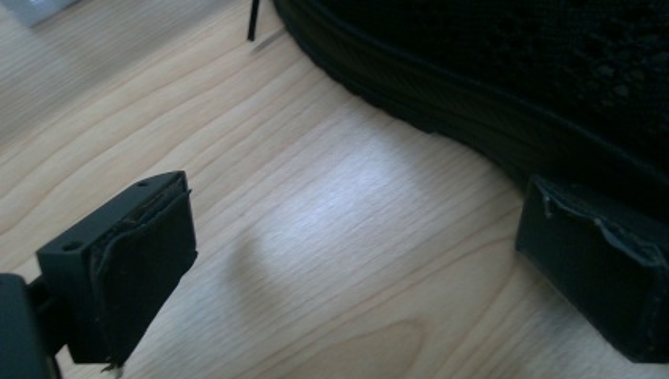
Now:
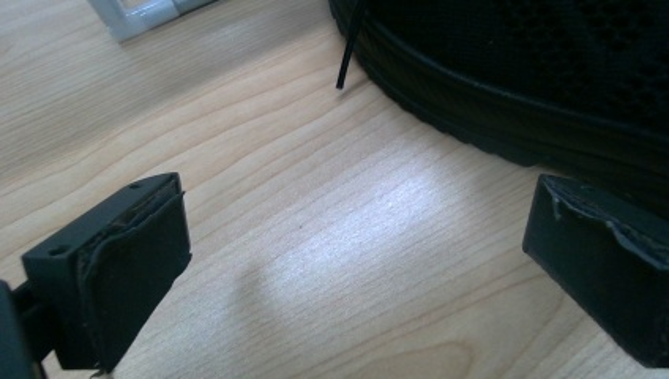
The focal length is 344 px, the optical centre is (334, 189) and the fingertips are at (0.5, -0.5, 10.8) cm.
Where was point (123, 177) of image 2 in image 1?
[51, 180]
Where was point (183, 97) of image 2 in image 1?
[108, 84]
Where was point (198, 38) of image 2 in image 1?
[119, 14]
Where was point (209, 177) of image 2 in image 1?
[142, 171]
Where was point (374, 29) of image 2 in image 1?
out of view
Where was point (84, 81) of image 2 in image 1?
out of view
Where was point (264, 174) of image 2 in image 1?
[200, 161]
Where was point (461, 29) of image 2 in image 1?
out of view
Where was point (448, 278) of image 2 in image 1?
[398, 254]
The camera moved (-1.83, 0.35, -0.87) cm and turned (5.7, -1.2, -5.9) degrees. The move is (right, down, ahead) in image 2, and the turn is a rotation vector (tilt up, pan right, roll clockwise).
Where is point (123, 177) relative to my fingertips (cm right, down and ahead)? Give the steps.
In image 1: (51, 180)
Lens distortion: small
With the camera's turn undone = (51, 180) rotated by (-5.7, 1.2, 5.9) degrees = (64, 186)
Disparity in x = 64 - 123 = -59 px
Pixels from centre = 64 - 334 = -270 px
Depth = (focal length · move right - pixels from centre · move ahead) / disparity = (344 · (-1.83) - (-270) · (-0.87)) / (-59) = (-629.52 - 234.9) / (-59) = -864.42 / (-59) = 14.7 cm
Right of the camera = (x - centre x) · depth / focal length = (123 - 334) · 14.7 / 344 = -9.0 cm
Down from the camera = (y - centre y) · depth / focal length = (177 - 189) · 14.7 / 344 = -0.5 cm
From the fingertips = (right, down, depth) - fingertips = (-9.0, -0.5, 14.7) - (0.5, -0.5, 10.8) = (-9.5, 0.0, 3.9) cm
Would the fingertips close on that exact spot? no
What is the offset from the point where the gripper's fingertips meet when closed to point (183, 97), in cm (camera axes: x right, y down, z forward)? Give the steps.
In image 1: (108, 84)
Lens distortion: small
With the camera's turn undone = (108, 84) rotated by (-5.7, 1.2, 5.9) degrees = (134, 100)
Disparity in x = 134 - 183 = -49 px
Pixels from centre = 134 - 334 = -200 px
Depth = (focal length · move right - pixels from centre · move ahead) / disparity = (344 · (-1.83) - (-200) · (-0.87)) / (-49) = (-629.52 - 174) / (-49) = -803.52 / (-49) = 16.4 cm
Right of the camera ≈ -7.3 cm
Down from the camera ≈ -4.5 cm
From the fingertips = (right, down, depth) - fingertips = (-7.3, -4.5, 16.4) - (0.5, -0.5, 10.8) = (-7.8, -4.0, 5.6) cm
Would the fingertips close on that exact spot? no
